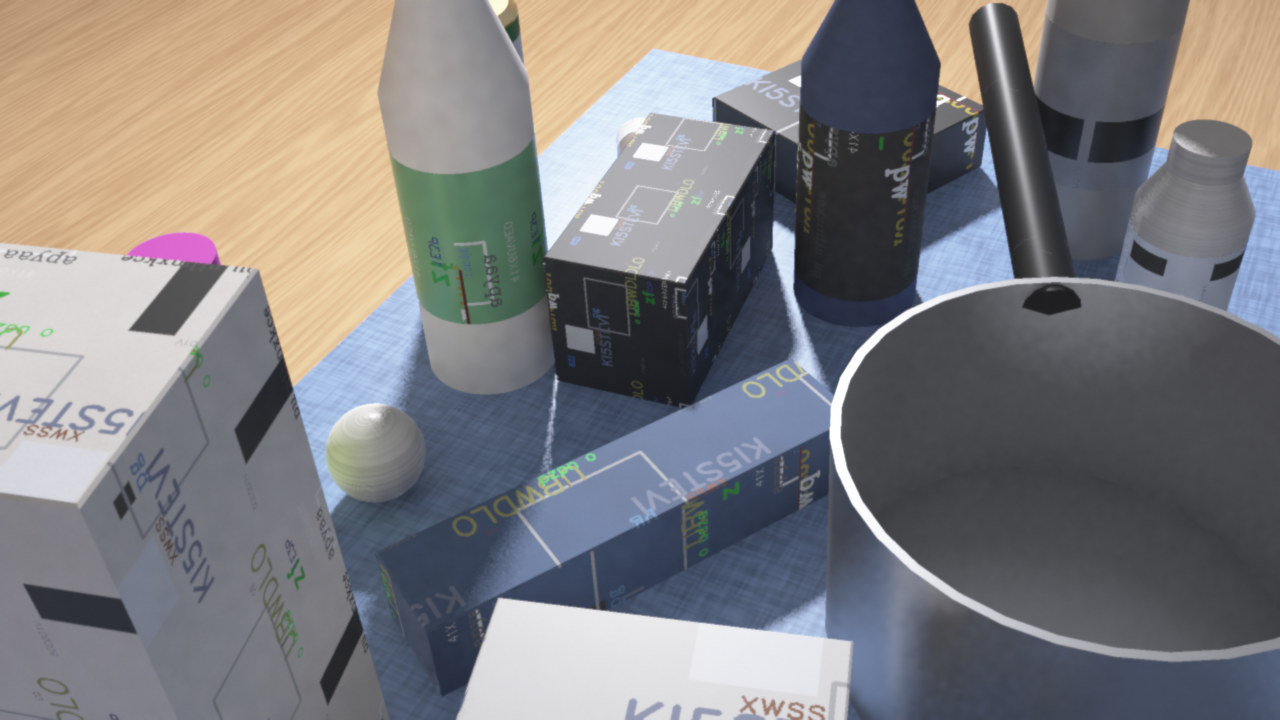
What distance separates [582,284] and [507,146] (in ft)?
0.222

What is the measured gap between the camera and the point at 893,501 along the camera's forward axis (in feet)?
1.685

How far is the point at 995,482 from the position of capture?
51.9 centimetres

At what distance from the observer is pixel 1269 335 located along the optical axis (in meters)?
0.441

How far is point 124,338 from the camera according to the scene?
28.8 centimetres

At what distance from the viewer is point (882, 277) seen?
0.588m

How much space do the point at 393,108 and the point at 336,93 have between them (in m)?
1.887

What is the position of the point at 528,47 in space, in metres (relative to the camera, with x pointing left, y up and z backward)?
(0.206, 0.577, -2.397)

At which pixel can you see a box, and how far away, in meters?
(614, 517), 0.470 meters

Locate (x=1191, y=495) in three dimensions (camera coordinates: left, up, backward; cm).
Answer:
(-21.0, -5.2, -49.5)

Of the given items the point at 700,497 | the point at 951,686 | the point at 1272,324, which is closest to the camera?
the point at 951,686

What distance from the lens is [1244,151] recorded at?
20.23 inches

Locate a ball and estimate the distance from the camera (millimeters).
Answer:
(375, 453), 507 millimeters

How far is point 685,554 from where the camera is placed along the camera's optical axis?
49.1cm

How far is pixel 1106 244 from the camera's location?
0.632 m

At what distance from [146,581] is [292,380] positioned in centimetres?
146.4

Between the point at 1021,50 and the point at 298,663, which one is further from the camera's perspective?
the point at 1021,50

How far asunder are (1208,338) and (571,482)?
0.767 feet

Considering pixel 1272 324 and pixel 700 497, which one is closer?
pixel 700 497
